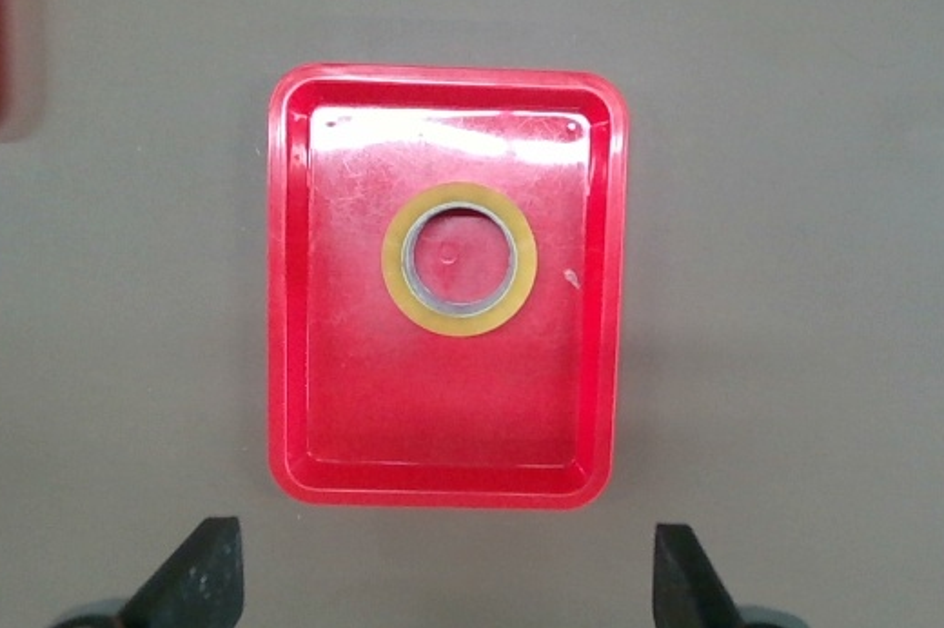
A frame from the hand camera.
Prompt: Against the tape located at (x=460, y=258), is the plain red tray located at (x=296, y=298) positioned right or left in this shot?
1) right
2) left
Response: 2

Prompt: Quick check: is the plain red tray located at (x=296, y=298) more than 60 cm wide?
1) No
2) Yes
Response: 1

